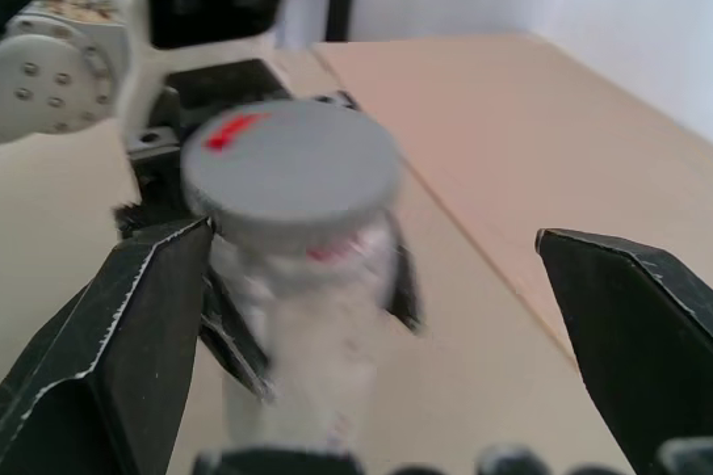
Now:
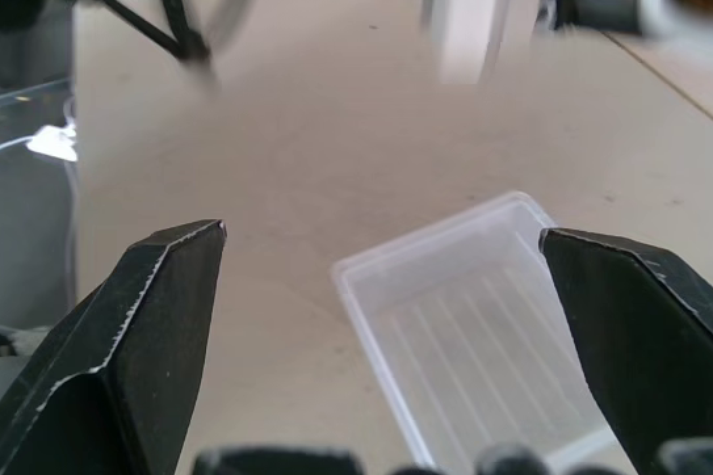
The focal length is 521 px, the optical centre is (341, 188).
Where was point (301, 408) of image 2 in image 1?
out of view
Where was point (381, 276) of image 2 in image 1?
out of view
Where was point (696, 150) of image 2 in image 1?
[573, 411]
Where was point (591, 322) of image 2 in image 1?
on the gripper
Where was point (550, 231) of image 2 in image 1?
on the gripper
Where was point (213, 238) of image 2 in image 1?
on the gripper
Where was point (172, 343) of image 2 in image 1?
on the gripper
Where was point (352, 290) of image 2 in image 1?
out of view
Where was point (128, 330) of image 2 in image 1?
on the gripper
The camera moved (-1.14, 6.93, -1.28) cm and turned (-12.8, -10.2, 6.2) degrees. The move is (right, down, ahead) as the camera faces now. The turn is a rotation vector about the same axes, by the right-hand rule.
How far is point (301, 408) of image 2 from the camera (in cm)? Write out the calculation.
Same point in image 1: out of view, so can't triangulate
Depth by eye ~ 23.1 cm
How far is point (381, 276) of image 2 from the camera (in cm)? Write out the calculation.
Same point in image 1: out of view, so can't triangulate
Depth by eye ~ 27.1 cm
